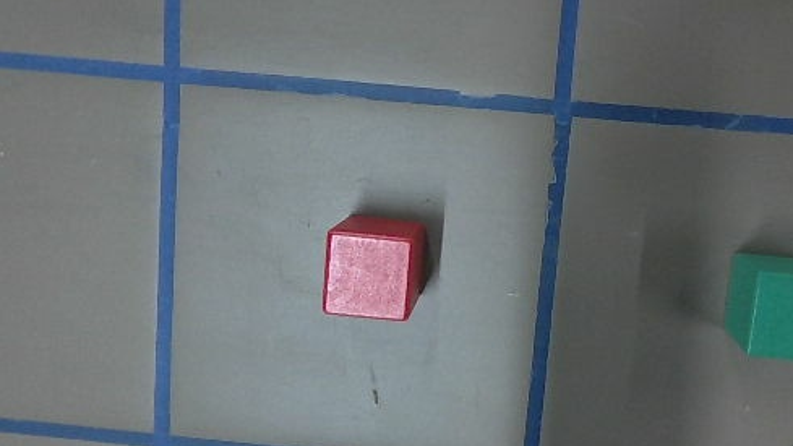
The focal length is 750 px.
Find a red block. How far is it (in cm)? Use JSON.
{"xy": [373, 253], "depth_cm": 41.5}
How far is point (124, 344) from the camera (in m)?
0.481
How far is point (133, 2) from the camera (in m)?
0.450
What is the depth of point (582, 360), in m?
0.475
